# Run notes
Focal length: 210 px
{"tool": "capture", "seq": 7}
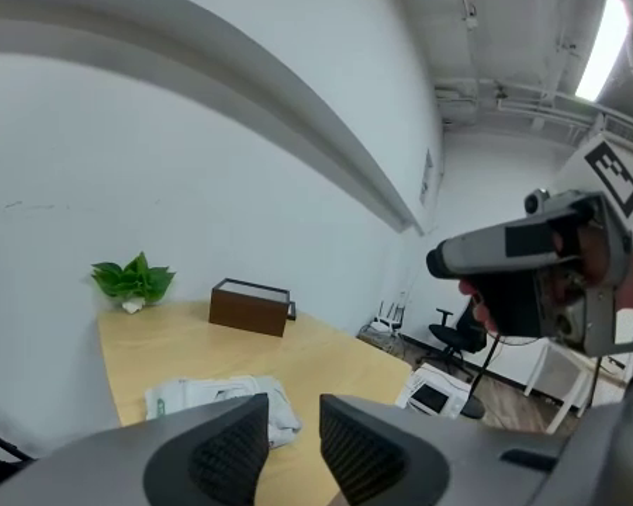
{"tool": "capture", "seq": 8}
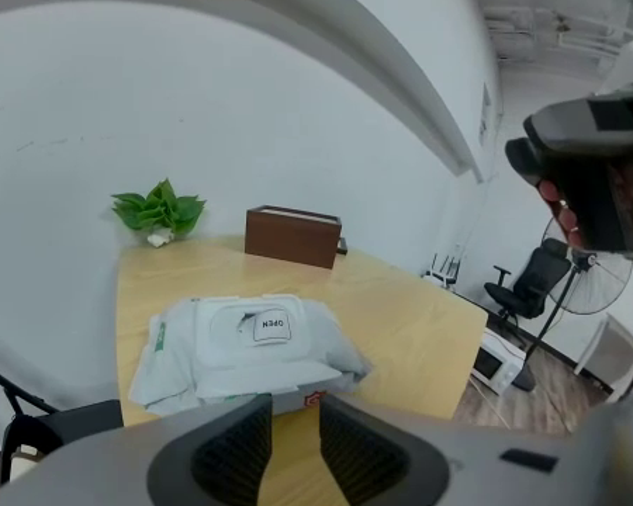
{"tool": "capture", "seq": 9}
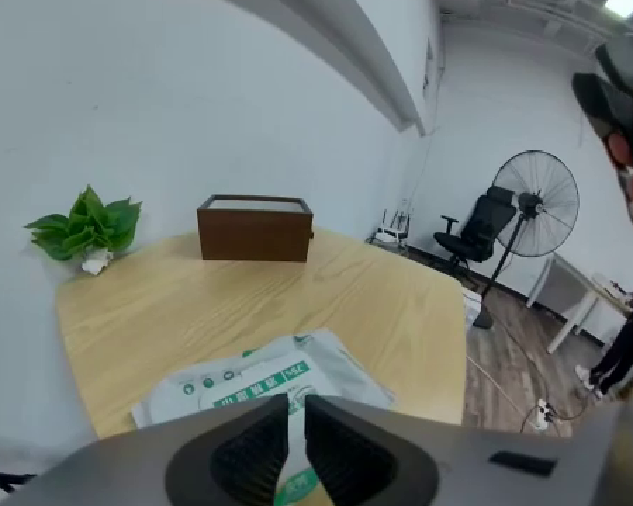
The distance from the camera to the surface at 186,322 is 0.23m.
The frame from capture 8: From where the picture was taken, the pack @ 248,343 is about 0.16m away.
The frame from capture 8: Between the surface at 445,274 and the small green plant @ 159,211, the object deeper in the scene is the surface at 445,274.
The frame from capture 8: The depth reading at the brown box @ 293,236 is 0.45m.
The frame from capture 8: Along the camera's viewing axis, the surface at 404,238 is 1.45m out.
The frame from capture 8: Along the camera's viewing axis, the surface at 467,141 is 1.36m out.
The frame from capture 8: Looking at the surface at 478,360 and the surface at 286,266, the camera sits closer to the surface at 286,266.
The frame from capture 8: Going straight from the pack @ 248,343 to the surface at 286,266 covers 0.29m.
